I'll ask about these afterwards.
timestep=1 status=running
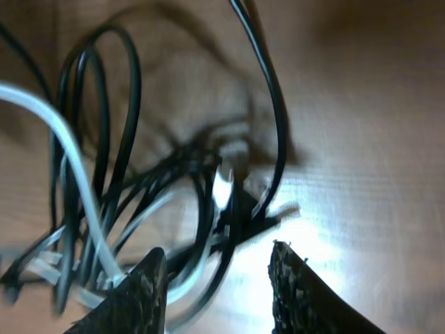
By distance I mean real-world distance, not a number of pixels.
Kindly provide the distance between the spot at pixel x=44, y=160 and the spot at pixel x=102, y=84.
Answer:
around 0.082 m
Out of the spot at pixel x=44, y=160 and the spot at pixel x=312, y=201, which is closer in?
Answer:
the spot at pixel x=312, y=201
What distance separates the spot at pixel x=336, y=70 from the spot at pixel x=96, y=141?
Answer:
around 0.154 m
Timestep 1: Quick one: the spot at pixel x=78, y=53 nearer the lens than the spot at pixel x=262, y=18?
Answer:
no
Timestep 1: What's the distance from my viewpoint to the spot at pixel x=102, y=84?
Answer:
around 0.185 m
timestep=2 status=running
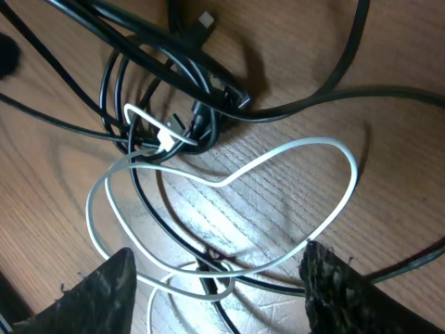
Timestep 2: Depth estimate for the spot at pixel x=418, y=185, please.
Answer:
around 0.159 m
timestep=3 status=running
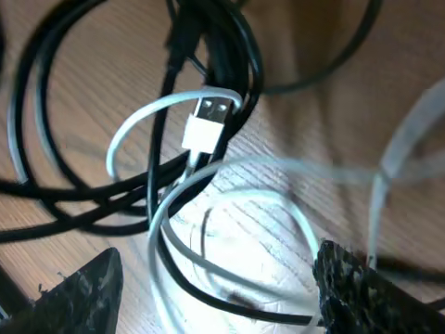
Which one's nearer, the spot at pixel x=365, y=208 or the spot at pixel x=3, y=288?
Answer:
the spot at pixel x=365, y=208
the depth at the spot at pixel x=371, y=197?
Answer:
around 0.166 m
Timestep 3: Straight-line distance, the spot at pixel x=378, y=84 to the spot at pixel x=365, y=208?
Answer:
around 0.066 m
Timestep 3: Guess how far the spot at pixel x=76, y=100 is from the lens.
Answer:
around 0.242 m
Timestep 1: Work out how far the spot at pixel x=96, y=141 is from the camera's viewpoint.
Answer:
around 0.201 m
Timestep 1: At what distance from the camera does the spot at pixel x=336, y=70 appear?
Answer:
around 0.148 m
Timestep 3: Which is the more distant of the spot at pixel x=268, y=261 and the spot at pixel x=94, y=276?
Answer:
the spot at pixel x=268, y=261
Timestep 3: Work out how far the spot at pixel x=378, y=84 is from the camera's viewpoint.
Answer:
around 0.160 m
